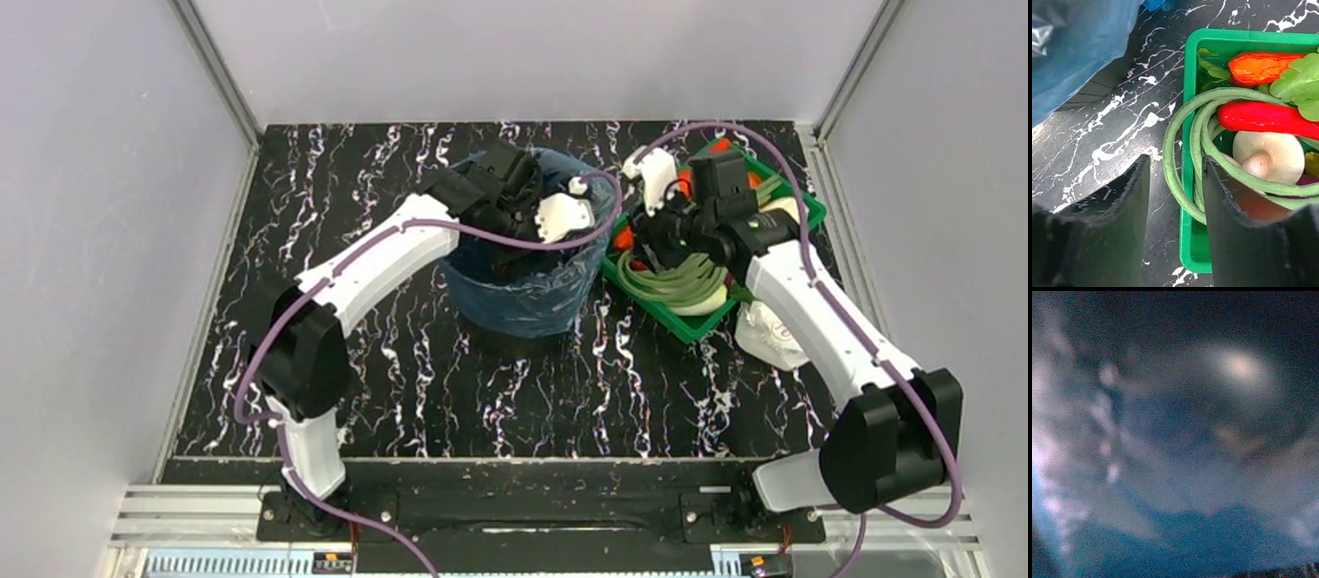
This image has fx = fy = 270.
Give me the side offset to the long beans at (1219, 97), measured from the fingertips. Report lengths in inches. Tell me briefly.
About 1.6 inches right, I think.
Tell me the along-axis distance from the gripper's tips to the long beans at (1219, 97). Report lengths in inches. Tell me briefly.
4.3 inches forward.
